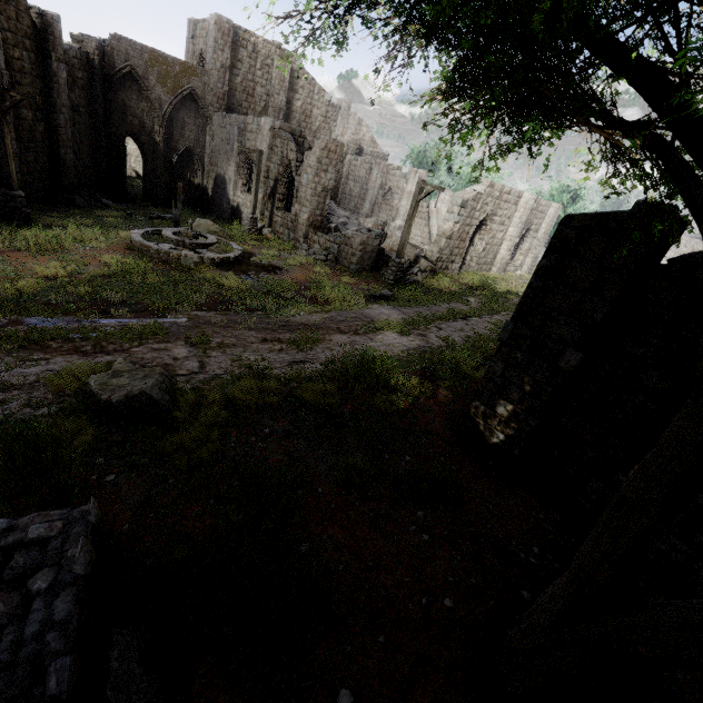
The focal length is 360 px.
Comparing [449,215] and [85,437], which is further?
[449,215]

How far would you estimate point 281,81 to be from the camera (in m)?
29.6

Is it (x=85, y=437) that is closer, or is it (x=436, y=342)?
(x=85, y=437)

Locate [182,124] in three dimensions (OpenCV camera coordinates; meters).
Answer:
(-12.77, -17.31, 26.97)

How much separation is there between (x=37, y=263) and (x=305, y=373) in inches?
366

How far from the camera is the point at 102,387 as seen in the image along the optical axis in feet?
20.5

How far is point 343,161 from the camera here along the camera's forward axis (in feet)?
122

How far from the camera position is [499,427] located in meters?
7.07

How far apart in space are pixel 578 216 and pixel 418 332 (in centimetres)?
697

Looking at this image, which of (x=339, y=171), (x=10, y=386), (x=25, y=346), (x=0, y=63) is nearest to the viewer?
(x=10, y=386)

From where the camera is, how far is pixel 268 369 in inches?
321

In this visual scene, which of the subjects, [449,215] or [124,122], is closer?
[449,215]

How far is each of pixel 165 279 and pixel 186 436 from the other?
7.80 meters

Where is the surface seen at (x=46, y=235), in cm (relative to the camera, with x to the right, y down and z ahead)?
(-1016, -388, 1183)

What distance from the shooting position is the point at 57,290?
931 cm

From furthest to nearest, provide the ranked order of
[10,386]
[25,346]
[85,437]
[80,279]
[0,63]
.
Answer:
[0,63], [80,279], [25,346], [10,386], [85,437]

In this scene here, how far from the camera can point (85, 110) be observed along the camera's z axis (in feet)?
71.7

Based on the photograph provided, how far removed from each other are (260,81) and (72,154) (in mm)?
16103

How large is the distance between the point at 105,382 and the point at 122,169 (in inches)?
1034

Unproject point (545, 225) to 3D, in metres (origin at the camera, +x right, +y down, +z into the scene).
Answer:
(15.55, -10.11, 28.43)

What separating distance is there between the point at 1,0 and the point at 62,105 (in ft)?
15.2

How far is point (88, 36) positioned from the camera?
71.7 feet

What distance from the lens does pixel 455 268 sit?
23850mm
